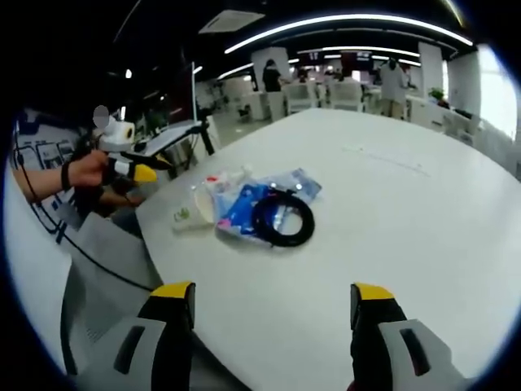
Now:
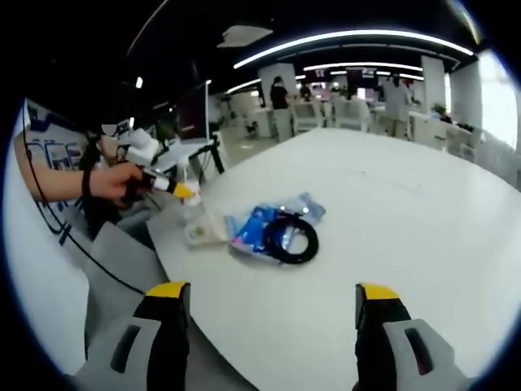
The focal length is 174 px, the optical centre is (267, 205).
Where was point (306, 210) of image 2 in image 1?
[300, 187]
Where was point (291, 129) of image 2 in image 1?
[284, 111]
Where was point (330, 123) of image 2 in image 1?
[324, 104]
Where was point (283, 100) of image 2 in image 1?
[276, 83]
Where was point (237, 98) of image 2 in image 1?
[229, 84]
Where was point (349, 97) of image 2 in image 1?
[343, 78]
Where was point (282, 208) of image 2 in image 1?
[273, 185]
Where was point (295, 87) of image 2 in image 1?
[289, 71]
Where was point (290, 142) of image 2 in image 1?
[282, 121]
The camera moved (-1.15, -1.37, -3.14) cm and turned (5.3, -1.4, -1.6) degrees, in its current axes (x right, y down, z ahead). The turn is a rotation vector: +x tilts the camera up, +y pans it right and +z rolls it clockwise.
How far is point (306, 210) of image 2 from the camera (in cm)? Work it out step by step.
Match in image 1: (300, 187)
Lens distortion: small
Without the rotation = (300, 187) rotated by (-5.3, 1.4, 1.6) degrees = (305, 204)
Shift in y = 204 - 210 = -6 px, too small to triangulate
Estimated depth ≈ 38.1 cm
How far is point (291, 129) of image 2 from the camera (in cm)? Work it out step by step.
Match in image 1: (284, 111)
Lens distortion: too large to triangulate
Estimated depth ≈ 314.8 cm
